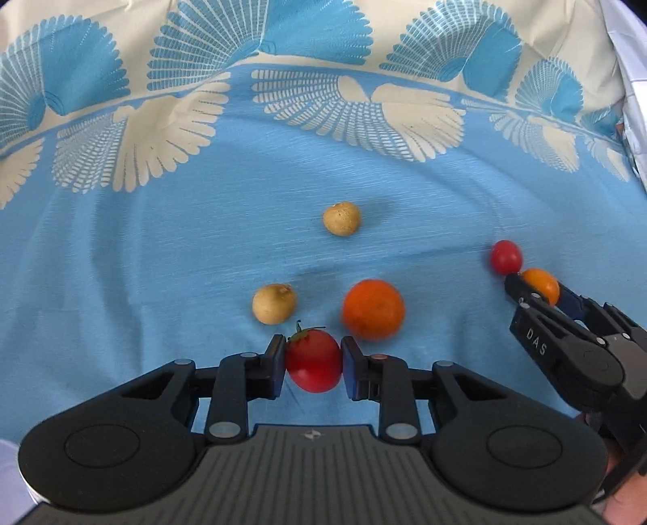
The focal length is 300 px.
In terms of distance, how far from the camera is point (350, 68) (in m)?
0.289

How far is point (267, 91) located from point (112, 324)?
26.7cm

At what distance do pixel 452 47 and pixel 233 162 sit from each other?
31.7 cm

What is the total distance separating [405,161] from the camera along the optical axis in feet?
0.865

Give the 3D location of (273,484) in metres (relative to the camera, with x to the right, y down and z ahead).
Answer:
(-0.008, 0.039, 0.044)

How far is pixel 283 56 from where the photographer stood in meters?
0.268

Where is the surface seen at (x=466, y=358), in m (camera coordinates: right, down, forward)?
(0.102, 0.059, 0.180)

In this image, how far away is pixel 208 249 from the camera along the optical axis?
0.206 metres

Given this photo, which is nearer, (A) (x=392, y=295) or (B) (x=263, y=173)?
(A) (x=392, y=295)

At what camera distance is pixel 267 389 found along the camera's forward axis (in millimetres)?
100

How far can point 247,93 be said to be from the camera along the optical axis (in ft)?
0.899

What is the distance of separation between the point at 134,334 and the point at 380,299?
15.9 cm

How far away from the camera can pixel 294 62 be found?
0.273 metres

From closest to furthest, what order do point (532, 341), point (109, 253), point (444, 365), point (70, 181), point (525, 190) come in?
1. point (444, 365)
2. point (532, 341)
3. point (109, 253)
4. point (70, 181)
5. point (525, 190)

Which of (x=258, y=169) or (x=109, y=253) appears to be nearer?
(x=109, y=253)

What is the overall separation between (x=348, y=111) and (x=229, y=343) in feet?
0.851

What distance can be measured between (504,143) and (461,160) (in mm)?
113

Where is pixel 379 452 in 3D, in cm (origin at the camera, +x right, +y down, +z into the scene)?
(1.3, 3.8, 5.4)

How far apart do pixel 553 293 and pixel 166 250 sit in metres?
0.294

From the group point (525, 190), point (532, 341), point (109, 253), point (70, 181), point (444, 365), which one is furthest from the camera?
point (525, 190)

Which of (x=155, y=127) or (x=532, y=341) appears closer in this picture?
(x=532, y=341)

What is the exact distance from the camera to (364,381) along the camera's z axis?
100 millimetres

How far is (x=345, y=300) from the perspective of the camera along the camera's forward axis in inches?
7.03
